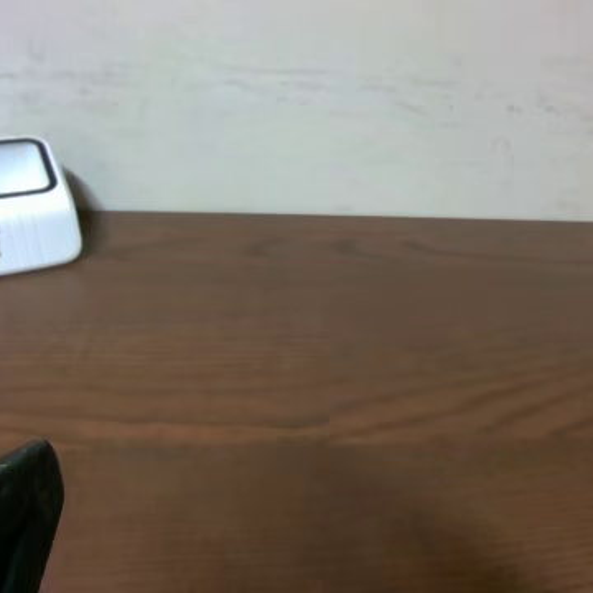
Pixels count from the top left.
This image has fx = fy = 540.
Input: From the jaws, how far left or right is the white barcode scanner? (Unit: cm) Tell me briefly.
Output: Should be 25.9 centimetres to the left.
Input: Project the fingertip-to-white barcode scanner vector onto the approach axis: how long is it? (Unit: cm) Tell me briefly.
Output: 35.9 centimetres ahead.
